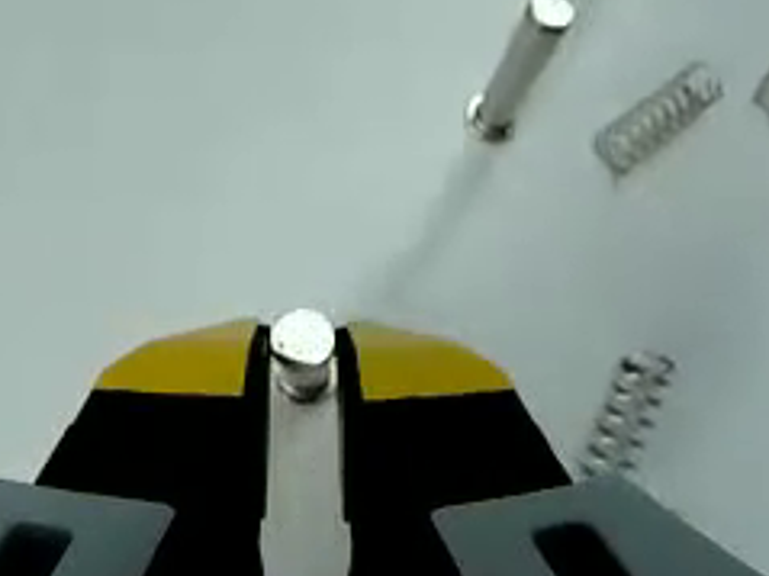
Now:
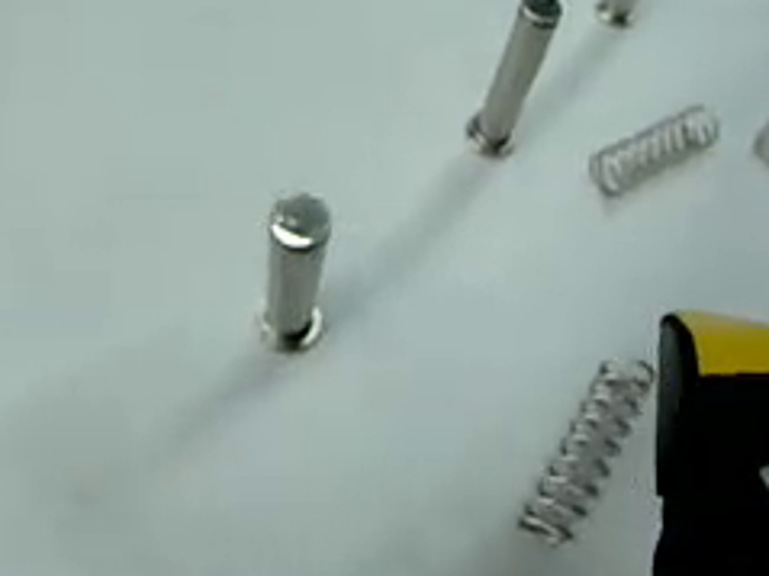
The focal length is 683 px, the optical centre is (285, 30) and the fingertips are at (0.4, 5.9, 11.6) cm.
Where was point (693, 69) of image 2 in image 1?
[688, 15]
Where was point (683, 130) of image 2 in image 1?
[686, 91]
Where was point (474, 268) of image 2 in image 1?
[491, 268]
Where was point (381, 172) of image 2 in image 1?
[385, 167]
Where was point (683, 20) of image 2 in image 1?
out of view
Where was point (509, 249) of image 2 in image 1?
[524, 242]
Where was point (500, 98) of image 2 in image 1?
[503, 87]
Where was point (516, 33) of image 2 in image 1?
[522, 33]
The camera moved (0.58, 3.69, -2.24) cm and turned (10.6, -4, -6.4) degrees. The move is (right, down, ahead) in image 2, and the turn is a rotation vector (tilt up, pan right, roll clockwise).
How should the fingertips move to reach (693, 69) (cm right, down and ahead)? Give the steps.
Match in image 1: (688, 15)
Lens distortion: large, but it mostly cancels out here
Corrected for the turn = (688, 15) rotated by (-10.6, 4, 6.4) degrees = (756, 196)
Disparity in y = 196 - 69 = 127 px
Pixels from centre = 196 - 30 = 166 px
Depth = (focal length * move down - pixels from centre * move ahead) / disparity = (683 * 3.69 - 166 * (-2.24)) / 127 = (2520.27 - (-371.84)) / 127 = 2892.11 / 127 = 22.8 cm
Right of the camera: about 15.6 cm
Down from the camera: about 1.5 cm
From the fingertips = (right, down, depth) - fingertips = (15.6, 1.5, 22.8) - (0.4, 5.9, 11.6) = (15.2, -4.4, 11.2) cm
Between the fingers? no
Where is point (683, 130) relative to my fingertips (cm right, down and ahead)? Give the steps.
Match in image 1: (686, 91)
Lens distortion: large, but it mostly cancels out here
Corrected for the turn = (686, 91) rotated by (-10.6, 4, 6.4) degrees = (754, 280)
Disparity in y = 280 - 130 = 150 px
Pixels from centre = 280 - 30 = 250 px
Depth = (focal length * move down - pixels from centre * move ahead) / disparity = (683 * 3.69 - 250 * (-2.24)) / 150 = (2520.27 - (-560)) / 150 = 3080.27 / 150 = 20.5 cm
Right of the camera: about 13.7 cm
Down from the camera: about 3.4 cm
From the fingertips = (right, down, depth) - fingertips = (13.7, 3.4, 20.5) - (0.4, 5.9, 11.6) = (13.3, -2.5, 8.9) cm
Between the fingers? no
